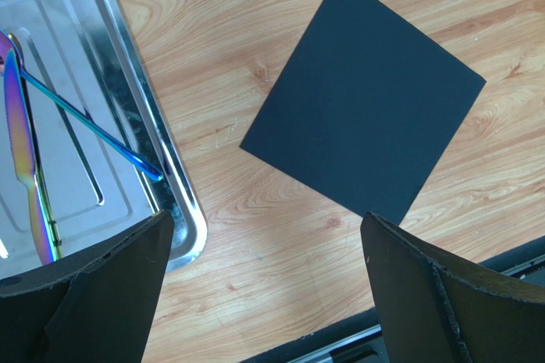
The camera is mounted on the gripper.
TCP lateral offset to the iridescent serrated knife at [19, 125] ... 0.232 m left
the iridescent serrated knife at [19, 125] offset from the gripper tips along pointing direction ... 0.154 m
